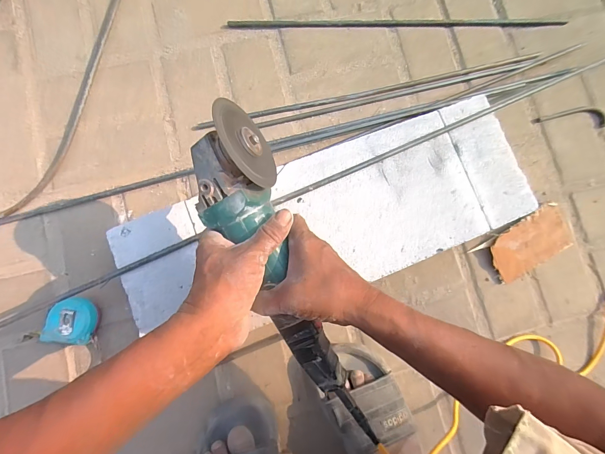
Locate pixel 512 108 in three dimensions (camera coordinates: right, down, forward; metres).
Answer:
(0.381, -0.214, 0.573)

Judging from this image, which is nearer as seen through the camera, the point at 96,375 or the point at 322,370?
the point at 96,375

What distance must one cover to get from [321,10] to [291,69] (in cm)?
12.3

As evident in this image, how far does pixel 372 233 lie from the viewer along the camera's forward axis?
1.501ft

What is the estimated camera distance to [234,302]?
261 millimetres

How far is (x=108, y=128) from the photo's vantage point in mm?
520

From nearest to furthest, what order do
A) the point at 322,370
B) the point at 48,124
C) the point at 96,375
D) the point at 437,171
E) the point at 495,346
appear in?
the point at 96,375
the point at 495,346
the point at 322,370
the point at 437,171
the point at 48,124

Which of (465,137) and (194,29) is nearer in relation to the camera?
(465,137)

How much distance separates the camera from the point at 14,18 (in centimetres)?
52.7

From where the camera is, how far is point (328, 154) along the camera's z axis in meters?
0.47

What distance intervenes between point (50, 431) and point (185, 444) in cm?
33.9

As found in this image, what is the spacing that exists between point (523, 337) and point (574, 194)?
26.9 centimetres

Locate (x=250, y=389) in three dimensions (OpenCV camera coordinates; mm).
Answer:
(-80, 251, 485)

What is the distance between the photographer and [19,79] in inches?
20.32

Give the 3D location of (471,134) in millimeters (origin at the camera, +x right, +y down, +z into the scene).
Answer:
(257, -140, 481)

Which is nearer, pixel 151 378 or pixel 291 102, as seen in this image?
pixel 151 378

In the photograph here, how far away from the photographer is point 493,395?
0.25 meters

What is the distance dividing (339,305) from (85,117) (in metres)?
0.52

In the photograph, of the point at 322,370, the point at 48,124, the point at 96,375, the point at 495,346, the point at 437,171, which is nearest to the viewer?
the point at 96,375

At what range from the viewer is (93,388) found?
22.0cm

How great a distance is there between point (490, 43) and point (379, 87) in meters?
0.23

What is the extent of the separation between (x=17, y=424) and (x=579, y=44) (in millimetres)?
907

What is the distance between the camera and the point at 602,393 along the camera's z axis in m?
0.24
